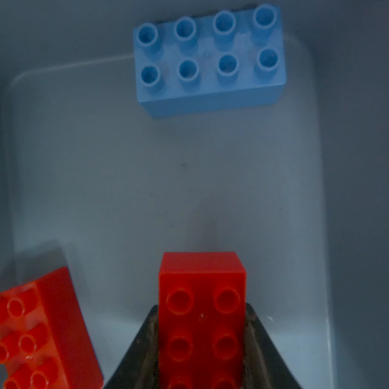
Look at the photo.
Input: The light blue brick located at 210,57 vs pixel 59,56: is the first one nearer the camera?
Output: Yes.
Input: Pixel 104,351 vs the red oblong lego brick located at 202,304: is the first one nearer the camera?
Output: No.
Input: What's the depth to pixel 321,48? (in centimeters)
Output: Pixel 321,48 sits about 9 cm away.
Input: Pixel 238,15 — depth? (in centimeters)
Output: Around 9 cm.
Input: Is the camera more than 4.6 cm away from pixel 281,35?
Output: Yes.
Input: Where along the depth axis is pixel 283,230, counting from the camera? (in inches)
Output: Looks like 4 in.
